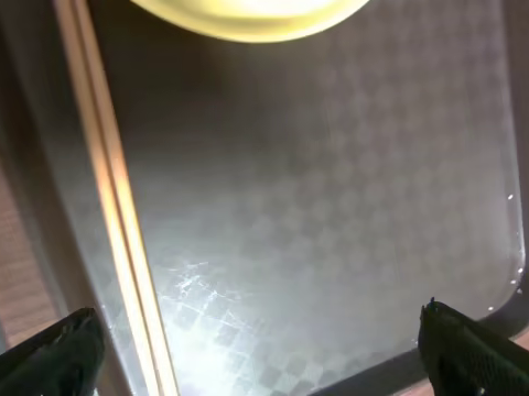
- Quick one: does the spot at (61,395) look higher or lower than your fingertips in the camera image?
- lower
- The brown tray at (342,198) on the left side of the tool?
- no
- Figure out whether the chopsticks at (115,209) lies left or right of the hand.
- left
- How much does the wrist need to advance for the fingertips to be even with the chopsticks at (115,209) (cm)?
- approx. 7.8 centimeters
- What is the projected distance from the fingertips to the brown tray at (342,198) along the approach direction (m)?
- approx. 0.116 meters
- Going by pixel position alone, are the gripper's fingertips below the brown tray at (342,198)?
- yes
